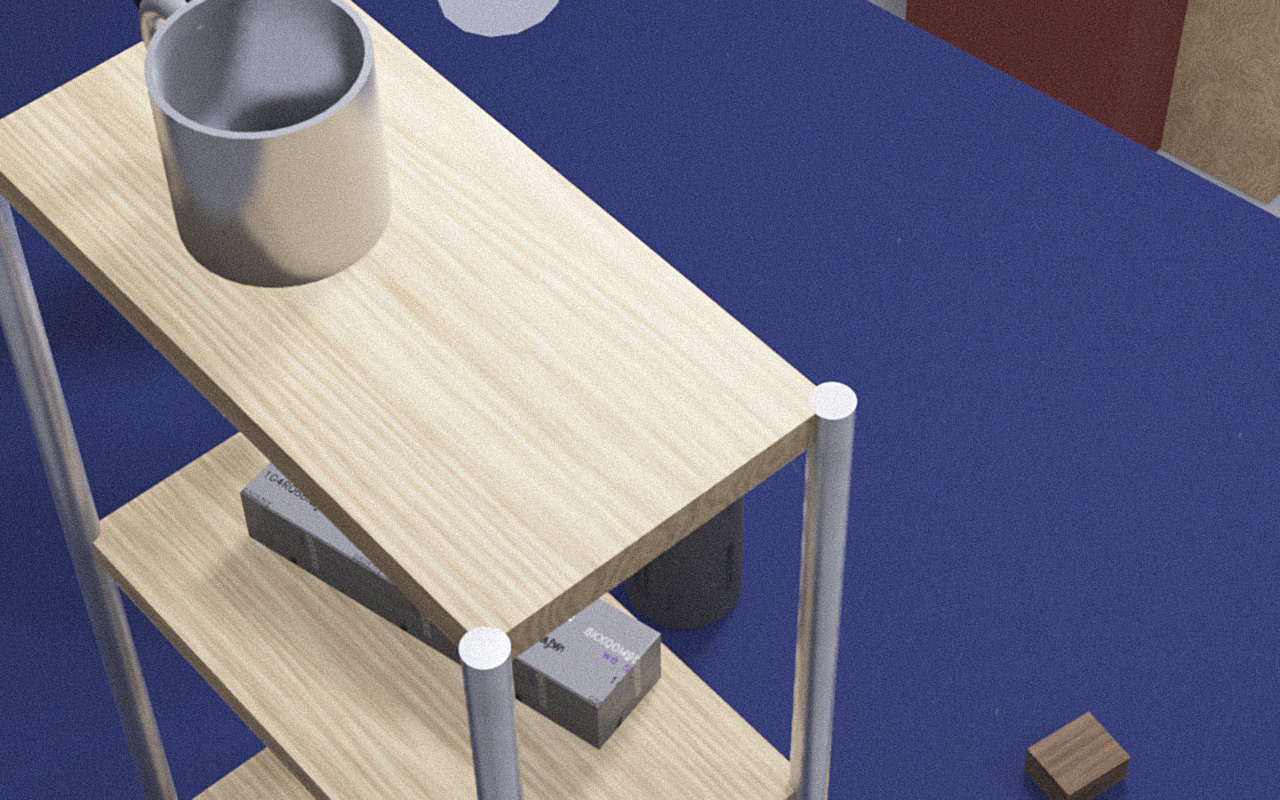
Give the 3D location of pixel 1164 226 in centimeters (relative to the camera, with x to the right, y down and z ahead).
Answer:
(33.1, -11.0, 168.9)

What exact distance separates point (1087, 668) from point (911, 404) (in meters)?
0.21

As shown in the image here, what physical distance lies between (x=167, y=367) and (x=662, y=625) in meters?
0.36

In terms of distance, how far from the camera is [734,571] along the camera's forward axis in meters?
1.48

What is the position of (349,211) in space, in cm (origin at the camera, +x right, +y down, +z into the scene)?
(-10.4, -6.7, 95.5)

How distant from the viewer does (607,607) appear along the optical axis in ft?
3.74

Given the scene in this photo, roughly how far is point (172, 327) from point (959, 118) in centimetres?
89.6

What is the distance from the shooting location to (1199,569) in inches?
59.81

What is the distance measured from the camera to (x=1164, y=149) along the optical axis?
2747 millimetres

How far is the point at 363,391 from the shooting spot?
3.073ft

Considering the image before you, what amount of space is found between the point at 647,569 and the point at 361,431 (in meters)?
0.55

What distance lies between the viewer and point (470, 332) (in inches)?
37.53

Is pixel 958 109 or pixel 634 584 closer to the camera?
pixel 634 584

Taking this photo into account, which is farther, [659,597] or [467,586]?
[659,597]

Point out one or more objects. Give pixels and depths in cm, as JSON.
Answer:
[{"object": "block", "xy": [1077, 761], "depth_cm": 141.6}]

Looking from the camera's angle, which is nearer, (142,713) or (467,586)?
(467,586)

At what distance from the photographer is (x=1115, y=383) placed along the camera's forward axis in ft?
5.28

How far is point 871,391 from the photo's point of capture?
160.7cm
